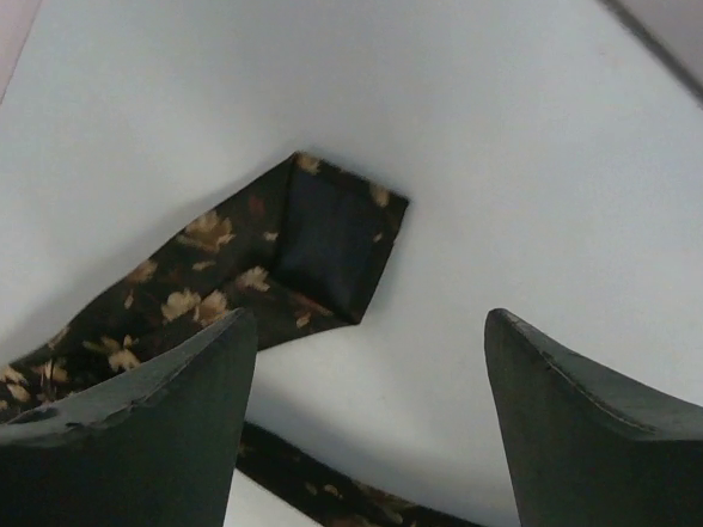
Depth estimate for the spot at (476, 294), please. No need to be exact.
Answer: 0.20 m.
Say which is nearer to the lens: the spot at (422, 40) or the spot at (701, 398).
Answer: The spot at (701, 398).
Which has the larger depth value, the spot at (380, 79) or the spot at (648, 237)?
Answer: The spot at (380, 79).
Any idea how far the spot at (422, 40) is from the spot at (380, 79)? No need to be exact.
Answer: 0.02 m.
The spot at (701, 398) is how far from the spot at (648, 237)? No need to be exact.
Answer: 0.06 m.
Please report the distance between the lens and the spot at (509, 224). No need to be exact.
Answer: 0.19 m.
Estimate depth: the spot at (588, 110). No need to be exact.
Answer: 0.17 m.
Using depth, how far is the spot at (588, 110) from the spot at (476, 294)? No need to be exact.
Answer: 0.08 m.
